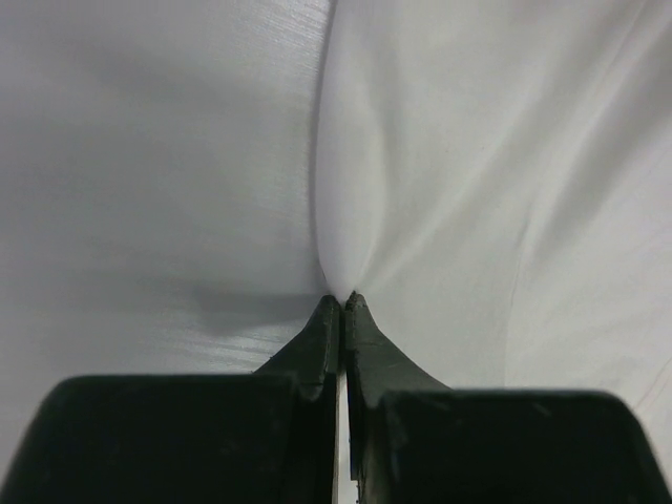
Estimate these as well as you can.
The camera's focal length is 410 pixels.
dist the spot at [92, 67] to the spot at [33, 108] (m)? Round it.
0.02 m.
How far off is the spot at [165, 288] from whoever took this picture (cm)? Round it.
13 cm.
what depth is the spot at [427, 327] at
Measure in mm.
157 mm.
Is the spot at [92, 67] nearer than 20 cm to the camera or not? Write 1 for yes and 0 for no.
1
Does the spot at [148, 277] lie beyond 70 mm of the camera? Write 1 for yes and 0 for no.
1
